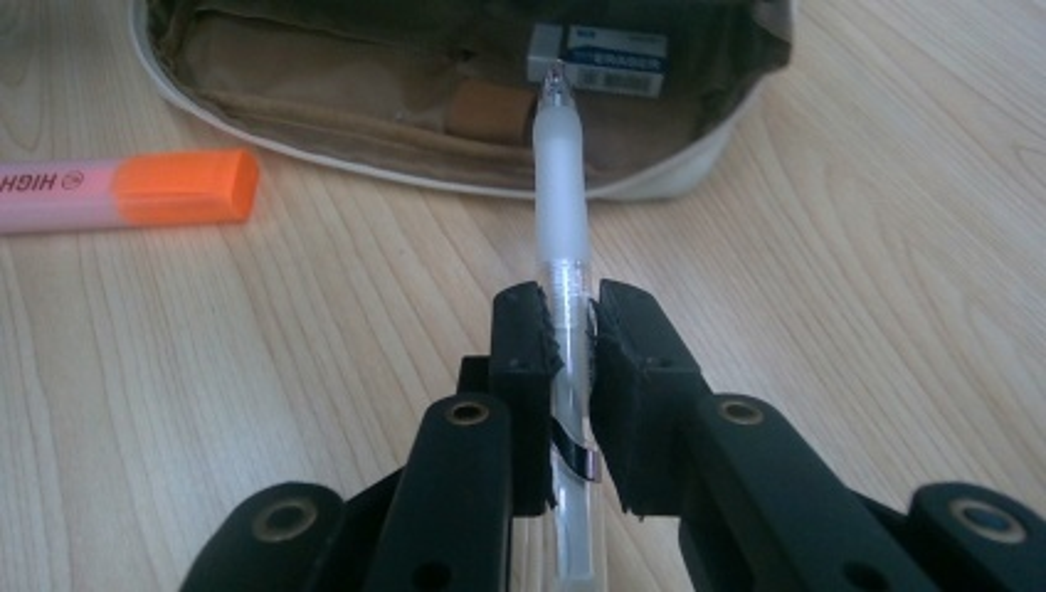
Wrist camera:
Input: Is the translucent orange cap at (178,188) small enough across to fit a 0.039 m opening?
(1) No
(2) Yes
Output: 2
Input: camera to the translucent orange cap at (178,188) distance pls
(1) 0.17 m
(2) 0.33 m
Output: 1
